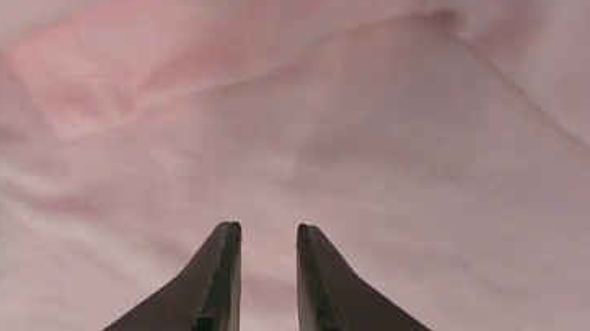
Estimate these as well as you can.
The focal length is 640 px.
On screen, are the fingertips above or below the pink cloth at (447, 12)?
Below.
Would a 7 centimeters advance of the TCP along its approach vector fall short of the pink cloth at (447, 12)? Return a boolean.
False
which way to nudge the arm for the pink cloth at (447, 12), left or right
Right.
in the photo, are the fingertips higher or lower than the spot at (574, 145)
Lower.
